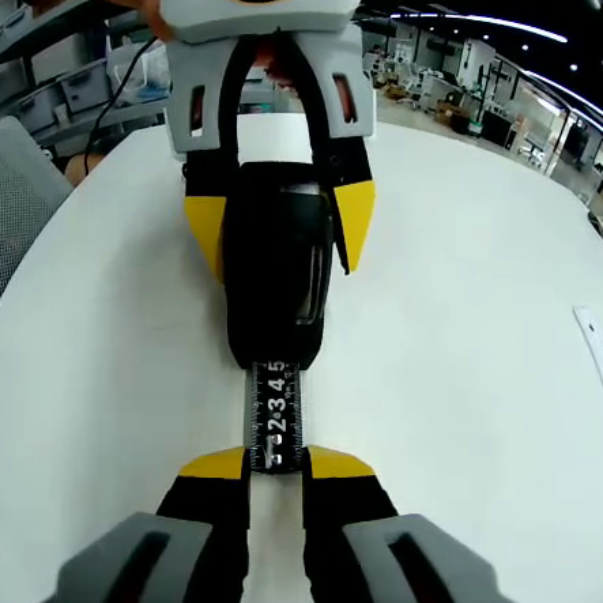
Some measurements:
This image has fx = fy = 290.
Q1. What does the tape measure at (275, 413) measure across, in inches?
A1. 0.8

